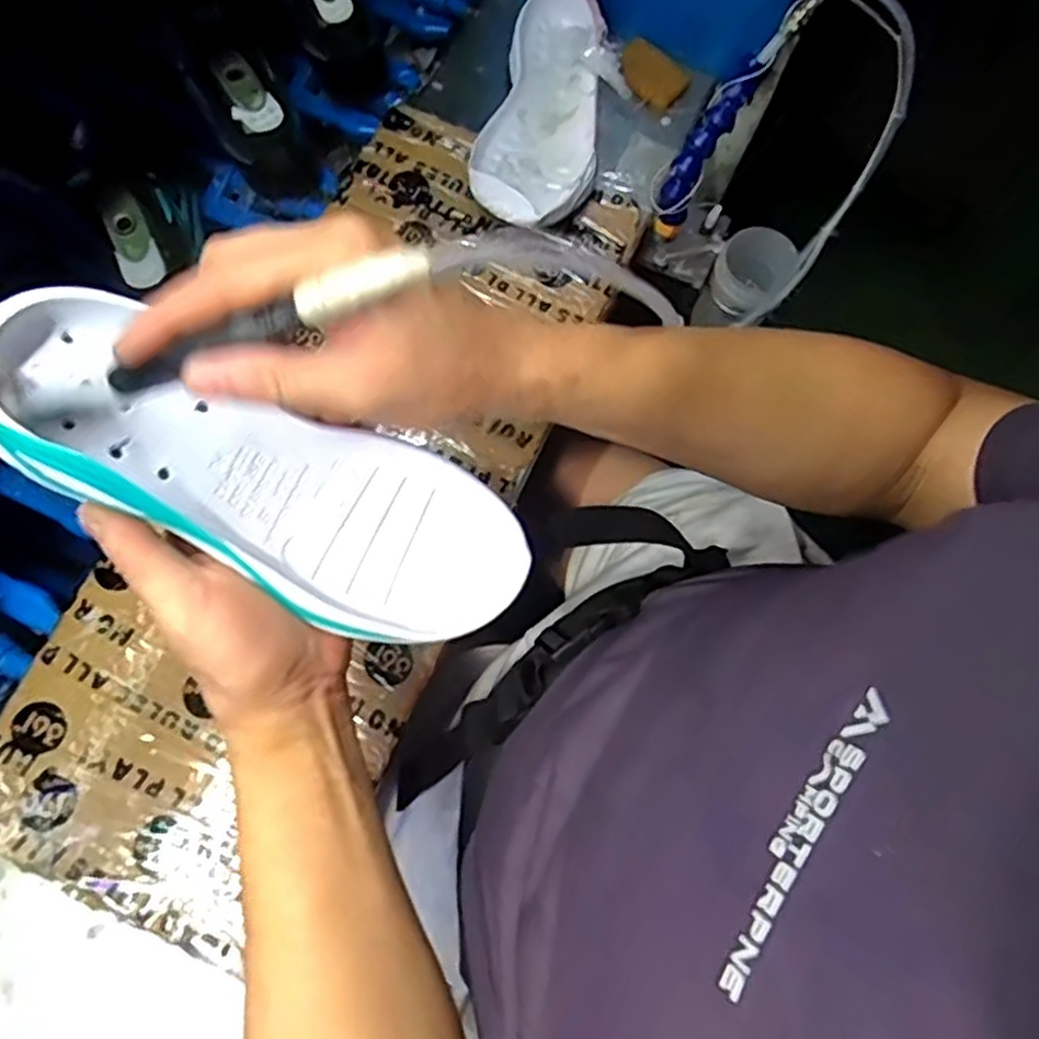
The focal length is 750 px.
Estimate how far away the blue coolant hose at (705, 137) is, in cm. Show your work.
Opposite edges: (756, 56), (657, 234)
True size ≈ 16.1 cm
Size in pixels = sqrt((756 - 657)^2 + (234 - 56)^2) = 204 px
Distance from the camera = focal length * true size / size in pixels = 750 * 16.1 / 204 = 59.2 cm
